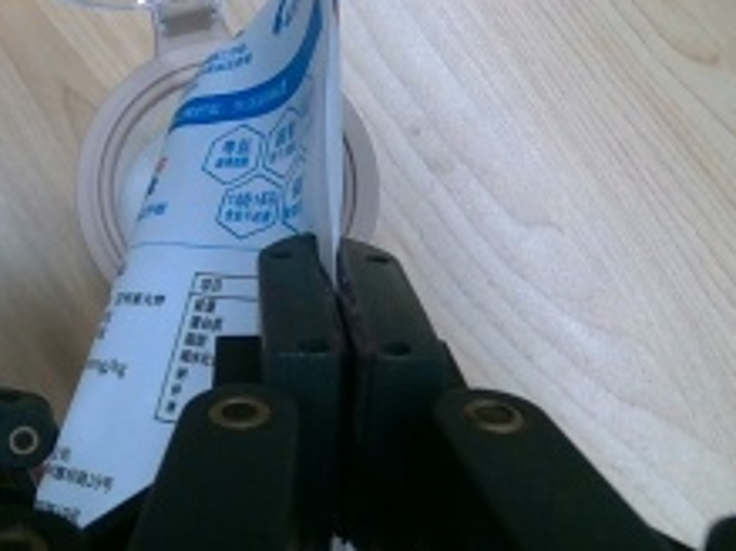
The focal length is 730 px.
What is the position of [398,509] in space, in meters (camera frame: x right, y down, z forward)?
(0.003, 0.027, 0.085)

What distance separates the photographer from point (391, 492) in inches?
3.33

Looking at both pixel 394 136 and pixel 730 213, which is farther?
pixel 730 213

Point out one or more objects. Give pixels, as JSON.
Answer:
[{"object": "pouch", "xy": [240, 186]}]

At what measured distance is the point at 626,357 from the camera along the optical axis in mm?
305

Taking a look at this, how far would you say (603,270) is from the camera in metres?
0.305

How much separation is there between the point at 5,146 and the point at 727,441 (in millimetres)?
305

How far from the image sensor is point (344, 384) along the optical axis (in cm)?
8.4

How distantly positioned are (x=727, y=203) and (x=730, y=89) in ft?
0.154

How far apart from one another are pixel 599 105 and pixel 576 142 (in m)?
0.018

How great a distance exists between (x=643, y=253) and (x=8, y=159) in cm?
25.1

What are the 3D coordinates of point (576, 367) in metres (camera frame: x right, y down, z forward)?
(0.080, 0.036, 0.300)

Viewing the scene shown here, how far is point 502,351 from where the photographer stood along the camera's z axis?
295 mm

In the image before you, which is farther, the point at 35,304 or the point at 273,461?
the point at 35,304

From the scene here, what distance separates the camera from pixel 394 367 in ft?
0.265

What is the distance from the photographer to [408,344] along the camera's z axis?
0.084 m

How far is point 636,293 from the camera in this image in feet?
1.007

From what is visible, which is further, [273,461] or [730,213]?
[730,213]
